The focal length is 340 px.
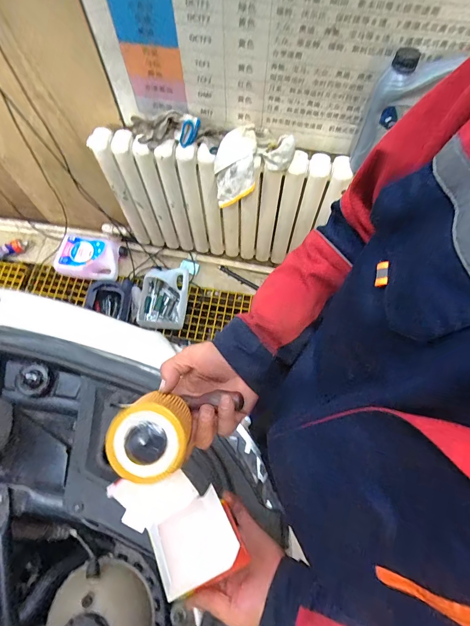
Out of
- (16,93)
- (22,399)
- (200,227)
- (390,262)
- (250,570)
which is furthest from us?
(200,227)

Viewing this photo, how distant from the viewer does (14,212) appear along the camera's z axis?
5.570ft

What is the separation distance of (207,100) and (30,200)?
1.10 metres

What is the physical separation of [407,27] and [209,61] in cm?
46.4

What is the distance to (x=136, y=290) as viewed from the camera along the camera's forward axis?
1617 mm

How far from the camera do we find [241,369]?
15.44 inches

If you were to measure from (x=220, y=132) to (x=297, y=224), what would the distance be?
0.43 metres

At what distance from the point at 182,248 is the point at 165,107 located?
61.9cm

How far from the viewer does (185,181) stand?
1.15 metres

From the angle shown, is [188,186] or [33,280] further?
[33,280]

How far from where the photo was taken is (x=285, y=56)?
2.714ft

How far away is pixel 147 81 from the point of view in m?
0.95

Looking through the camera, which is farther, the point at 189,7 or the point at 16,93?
the point at 16,93

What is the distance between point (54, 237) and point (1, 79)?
2.873ft

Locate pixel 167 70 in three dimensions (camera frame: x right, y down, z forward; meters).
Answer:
(-0.184, -0.662, 0.914)

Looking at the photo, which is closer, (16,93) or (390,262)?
(390,262)

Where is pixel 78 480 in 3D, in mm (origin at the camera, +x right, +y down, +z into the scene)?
(-289, 311, 621)

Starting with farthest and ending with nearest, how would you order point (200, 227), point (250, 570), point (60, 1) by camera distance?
1. point (200, 227)
2. point (60, 1)
3. point (250, 570)

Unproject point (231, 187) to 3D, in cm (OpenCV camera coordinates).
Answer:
(-1.1, -39.4, 105.2)

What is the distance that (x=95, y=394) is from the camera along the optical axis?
704 mm

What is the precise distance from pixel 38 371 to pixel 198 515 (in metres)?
0.51

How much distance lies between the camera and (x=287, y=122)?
982 mm

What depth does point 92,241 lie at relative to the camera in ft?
5.43
